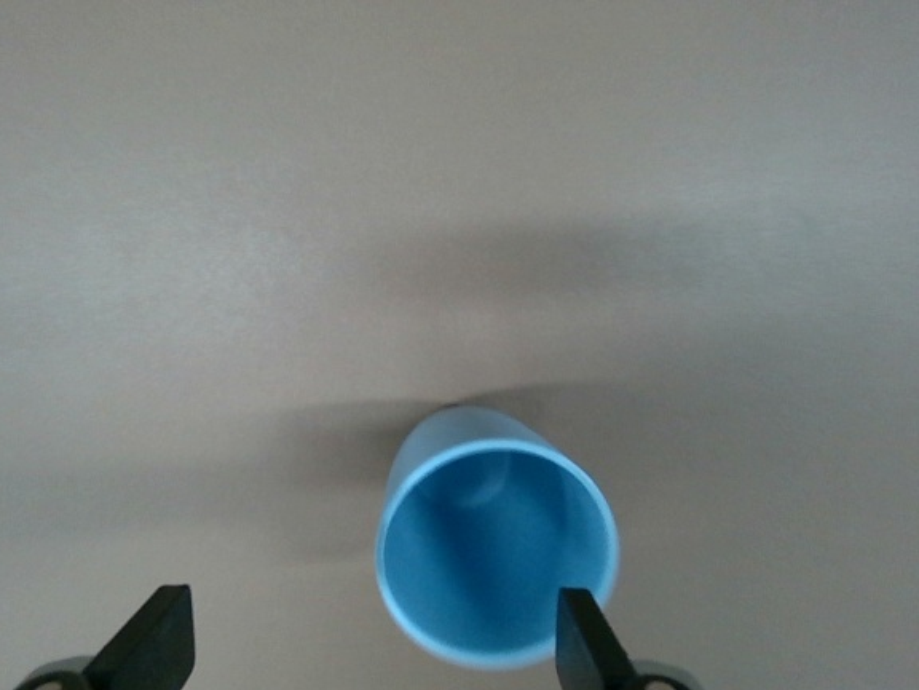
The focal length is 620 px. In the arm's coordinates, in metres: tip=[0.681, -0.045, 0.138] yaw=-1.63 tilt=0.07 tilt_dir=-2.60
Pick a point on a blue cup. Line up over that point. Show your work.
Blue cup: pixel (495, 523)
Where the gripper would land: (376, 585)
Offset right in the picture ~ 0.052 m
Offset up in the picture ~ -0.015 m (measured parallel to the ground, though from here the point appears above the landing spot)
Picture right, in the arm's axes = (cos(yaw), sin(yaw)) = (cos(-1.63), sin(-1.63)) = (-0.059, -0.998)
Picture up, in the arm's axes = (-sin(yaw), cos(yaw)) = (0.998, -0.059)
Move = offset right * picture right + offset up * picture up = 0.052 * (-0.059, -0.998) + (-0.015) * (0.998, -0.059) = (-0.018, -0.051) m
New position = tip + move = (0.681, -0.045) + (-0.018, -0.051) = (0.663, -0.096) m
Length of the move = sqrt((-0.018)**2 + (-0.051)**2) = 0.054 m
Lined up before the move (within 0.02 m)? 0.054 >= 0.02, so no
